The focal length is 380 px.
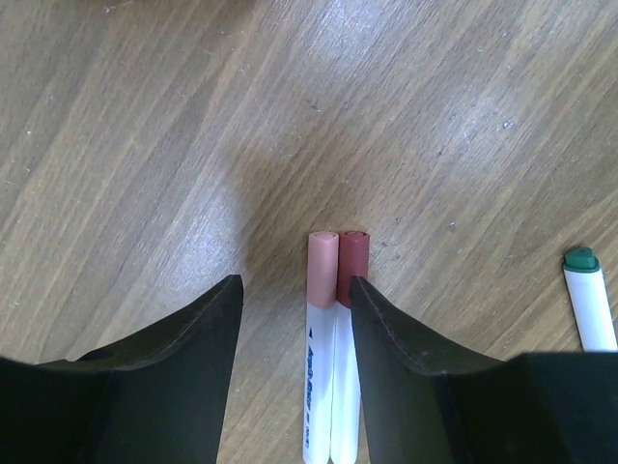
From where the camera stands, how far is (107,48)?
0.138m

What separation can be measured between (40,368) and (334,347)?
0.136 metres

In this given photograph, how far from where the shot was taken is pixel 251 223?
158mm

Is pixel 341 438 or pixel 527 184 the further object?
pixel 341 438

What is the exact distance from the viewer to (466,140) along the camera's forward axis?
14.9 cm

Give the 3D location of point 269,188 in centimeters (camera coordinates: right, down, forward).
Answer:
(-1.7, -2.0, 15.4)

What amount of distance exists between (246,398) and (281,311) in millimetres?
50

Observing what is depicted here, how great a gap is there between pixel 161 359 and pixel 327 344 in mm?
103

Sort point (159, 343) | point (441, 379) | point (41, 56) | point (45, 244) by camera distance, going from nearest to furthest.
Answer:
point (441, 379)
point (159, 343)
point (41, 56)
point (45, 244)

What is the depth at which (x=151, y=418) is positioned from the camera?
2.55 inches

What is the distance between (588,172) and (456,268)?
0.065 m

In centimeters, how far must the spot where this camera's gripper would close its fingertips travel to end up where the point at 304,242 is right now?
2.0

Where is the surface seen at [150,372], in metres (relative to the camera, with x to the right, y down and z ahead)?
(-0.028, 0.023, 0.064)

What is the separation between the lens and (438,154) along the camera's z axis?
0.151m

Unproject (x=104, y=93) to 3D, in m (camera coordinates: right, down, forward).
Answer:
(-0.079, -0.055, 0.143)

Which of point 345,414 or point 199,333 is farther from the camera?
point 345,414

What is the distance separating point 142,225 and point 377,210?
98 mm

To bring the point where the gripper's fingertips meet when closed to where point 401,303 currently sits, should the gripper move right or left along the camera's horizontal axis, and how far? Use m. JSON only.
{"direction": "right", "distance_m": 0.046}

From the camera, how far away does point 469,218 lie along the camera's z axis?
0.158 metres

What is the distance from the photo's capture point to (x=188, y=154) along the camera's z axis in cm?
14.9

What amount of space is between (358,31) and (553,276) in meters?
0.133

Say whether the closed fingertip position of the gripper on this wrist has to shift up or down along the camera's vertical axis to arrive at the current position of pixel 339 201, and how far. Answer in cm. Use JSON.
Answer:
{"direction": "up", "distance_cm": 3.3}

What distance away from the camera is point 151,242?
0.160m

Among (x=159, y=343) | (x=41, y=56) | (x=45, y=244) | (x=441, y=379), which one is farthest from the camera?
(x=45, y=244)

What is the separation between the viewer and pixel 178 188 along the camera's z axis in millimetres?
153

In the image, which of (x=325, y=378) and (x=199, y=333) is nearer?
(x=199, y=333)

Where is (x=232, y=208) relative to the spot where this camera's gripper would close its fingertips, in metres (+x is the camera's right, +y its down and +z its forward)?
(-0.026, -0.030, 0.007)
